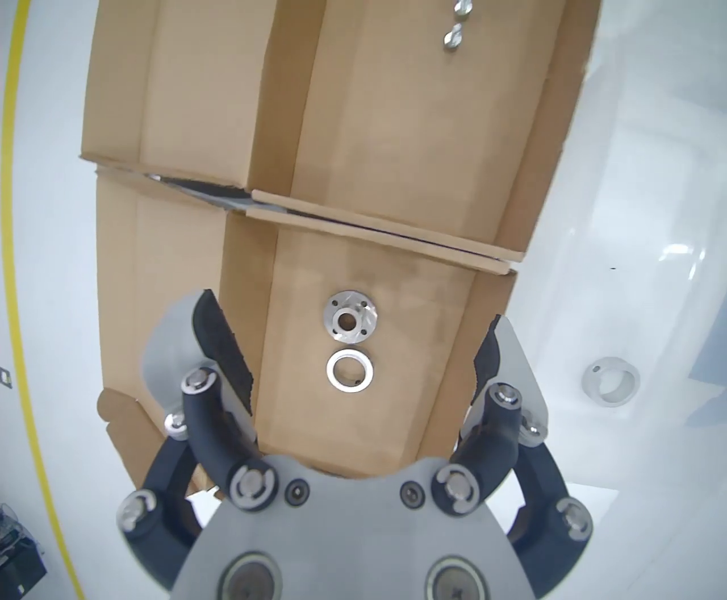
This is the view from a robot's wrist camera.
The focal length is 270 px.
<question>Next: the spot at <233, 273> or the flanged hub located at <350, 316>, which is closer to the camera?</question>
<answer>spot at <233, 273></answer>
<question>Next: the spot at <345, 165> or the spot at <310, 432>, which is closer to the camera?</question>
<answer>spot at <345, 165></answer>
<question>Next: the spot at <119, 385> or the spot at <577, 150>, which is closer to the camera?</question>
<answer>spot at <577, 150></answer>
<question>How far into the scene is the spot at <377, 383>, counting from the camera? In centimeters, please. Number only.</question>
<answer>29.9</answer>
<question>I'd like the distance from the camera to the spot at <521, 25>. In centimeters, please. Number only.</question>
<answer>20.6</answer>
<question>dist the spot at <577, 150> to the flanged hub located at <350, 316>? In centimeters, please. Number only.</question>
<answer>25.4</answer>
